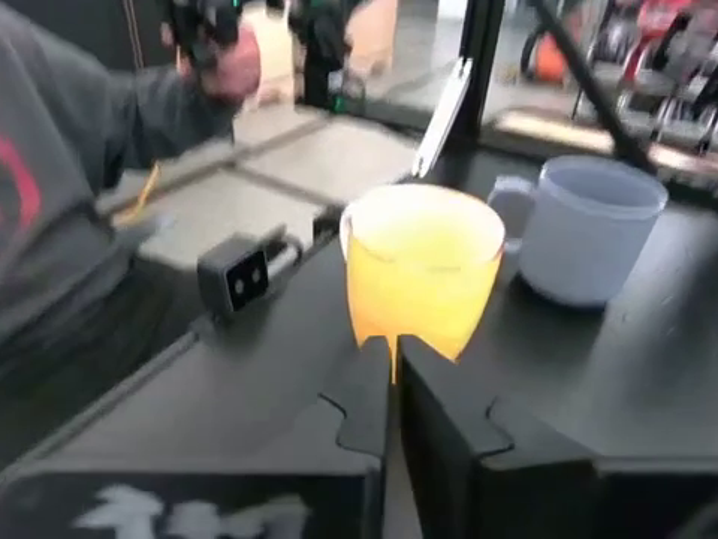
closer to camera (pixel (344, 48) vs pixel (445, 382)) ... Pixel (445, 382).
pixel (715, 264) camera distance ... 439mm.
pixel (326, 223) camera distance ... 475mm.
larger camera distance pixel (467, 321) or pixel (531, 174) ... Pixel (531, 174).
